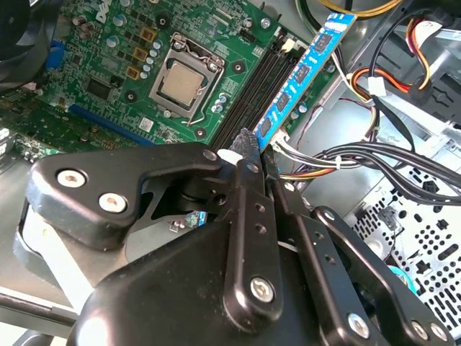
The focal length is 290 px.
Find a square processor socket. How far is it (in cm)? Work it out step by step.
Position in the image: (183, 82)
Edge pixels: (165, 75), (197, 92)
Apparent size = √((197 - 165)² + (92 - 75)²) = 36 px
Real size ≈ 3.3 cm
Distance from the camera = focal length × real size / apparent size = 290 × 3.3 / 36 = 26.6 cm
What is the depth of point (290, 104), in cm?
15.2
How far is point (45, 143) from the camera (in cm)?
21.9
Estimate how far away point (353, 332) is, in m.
0.065
